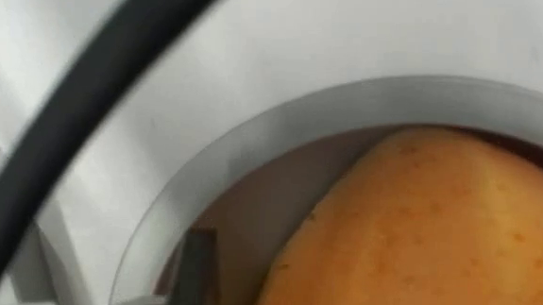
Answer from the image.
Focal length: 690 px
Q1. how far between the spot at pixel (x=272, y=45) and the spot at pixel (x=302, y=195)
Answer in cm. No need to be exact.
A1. 4 centimeters

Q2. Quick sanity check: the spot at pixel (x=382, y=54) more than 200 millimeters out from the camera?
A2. No

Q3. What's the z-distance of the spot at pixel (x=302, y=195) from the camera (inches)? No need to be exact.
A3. 6 inches

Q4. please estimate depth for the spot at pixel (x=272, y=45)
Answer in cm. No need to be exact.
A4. 16 centimeters

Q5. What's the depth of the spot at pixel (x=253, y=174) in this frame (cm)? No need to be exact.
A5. 16 centimeters

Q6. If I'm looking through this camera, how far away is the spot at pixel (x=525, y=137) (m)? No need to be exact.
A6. 0.15 meters

